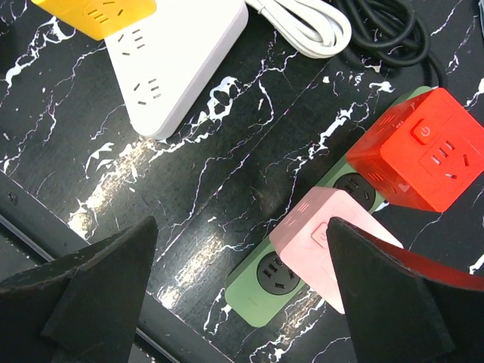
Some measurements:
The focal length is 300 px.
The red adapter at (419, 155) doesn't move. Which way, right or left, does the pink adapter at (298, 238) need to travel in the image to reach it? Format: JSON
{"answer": "right"}
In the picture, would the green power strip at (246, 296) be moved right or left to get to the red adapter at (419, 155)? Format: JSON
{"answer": "right"}
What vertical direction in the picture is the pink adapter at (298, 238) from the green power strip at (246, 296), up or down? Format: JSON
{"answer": "up"}
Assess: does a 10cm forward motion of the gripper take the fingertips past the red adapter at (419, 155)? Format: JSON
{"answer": true}
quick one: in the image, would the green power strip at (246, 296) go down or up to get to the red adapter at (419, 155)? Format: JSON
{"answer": "up"}
